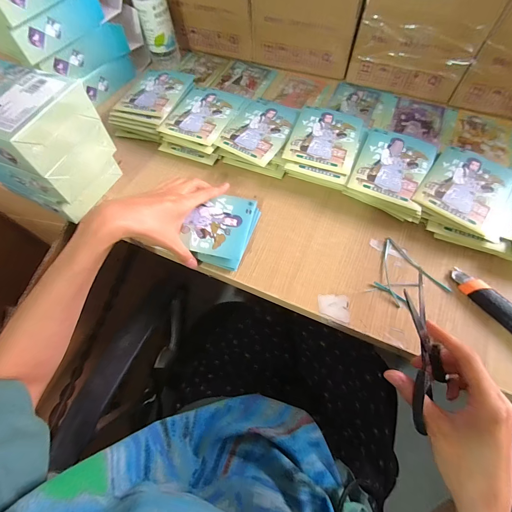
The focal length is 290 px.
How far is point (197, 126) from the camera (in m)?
0.52
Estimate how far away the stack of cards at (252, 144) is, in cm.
51.4
